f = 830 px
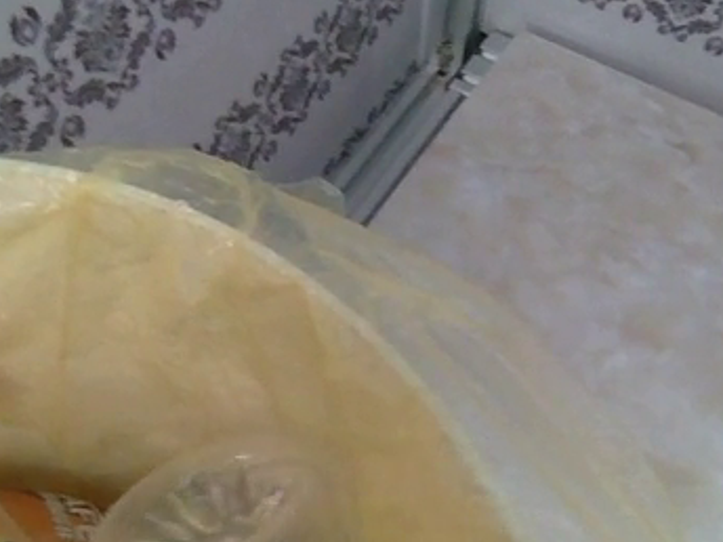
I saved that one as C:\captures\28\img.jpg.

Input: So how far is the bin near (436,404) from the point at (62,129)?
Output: I'd say 24.9 cm.
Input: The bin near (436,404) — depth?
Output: Estimated at 14.3 cm.
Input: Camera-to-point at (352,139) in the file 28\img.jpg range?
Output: 60.9 cm or so.
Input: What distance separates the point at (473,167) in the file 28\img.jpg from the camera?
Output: Roughly 55.2 cm from the viewpoint.
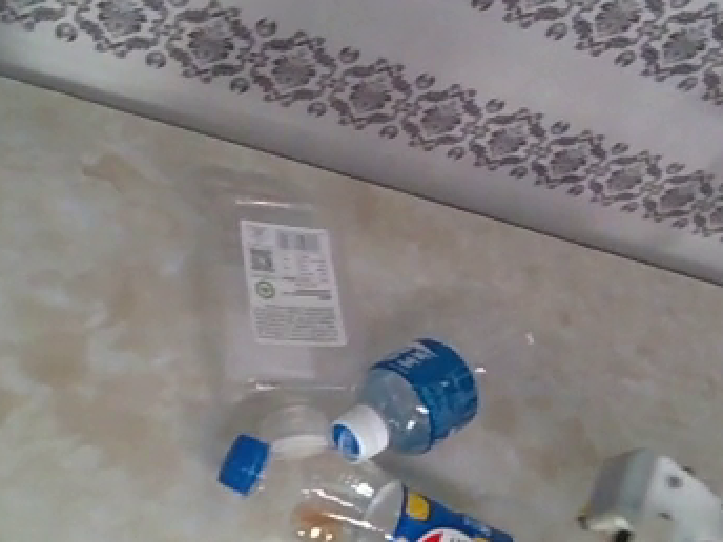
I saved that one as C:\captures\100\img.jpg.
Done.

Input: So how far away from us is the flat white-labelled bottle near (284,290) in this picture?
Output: Looks like 50.5 cm.
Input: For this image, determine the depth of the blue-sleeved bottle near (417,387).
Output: Depth: 49.7 cm.
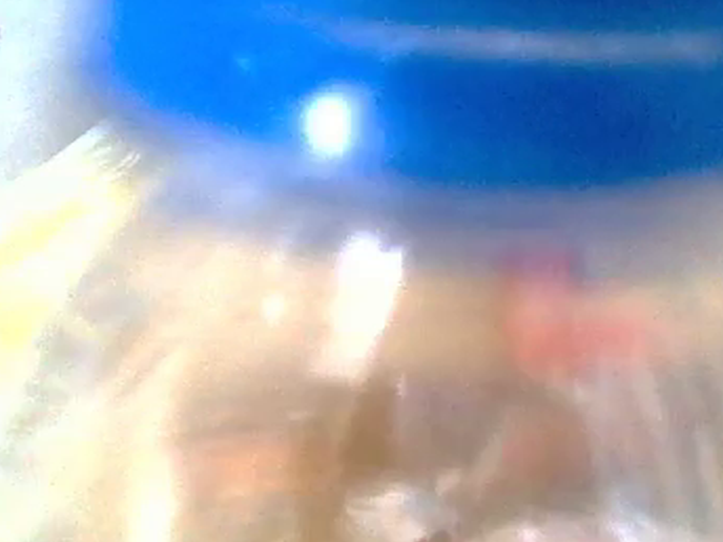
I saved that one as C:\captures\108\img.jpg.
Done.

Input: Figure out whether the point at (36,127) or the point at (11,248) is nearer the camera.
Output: The point at (11,248) is closest.
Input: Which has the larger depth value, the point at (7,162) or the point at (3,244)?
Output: Looks like the point at (7,162).
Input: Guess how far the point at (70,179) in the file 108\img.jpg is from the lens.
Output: Roughly 13.4 cm from the viewpoint.
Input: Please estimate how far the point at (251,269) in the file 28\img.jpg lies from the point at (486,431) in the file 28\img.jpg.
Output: They're about 5.6 cm apart.
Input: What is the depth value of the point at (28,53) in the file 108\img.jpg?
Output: Close to 14.7 cm.
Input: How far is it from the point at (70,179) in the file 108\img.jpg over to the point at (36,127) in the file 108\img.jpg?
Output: 3.3 cm or so.
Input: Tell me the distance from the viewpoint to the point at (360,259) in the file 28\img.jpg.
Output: The depth is 16.2 cm.
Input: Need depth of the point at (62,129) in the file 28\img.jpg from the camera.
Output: About 33.6 cm.
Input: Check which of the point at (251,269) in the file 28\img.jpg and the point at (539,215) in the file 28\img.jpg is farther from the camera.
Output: The point at (539,215) in the file 28\img.jpg is the farther one.
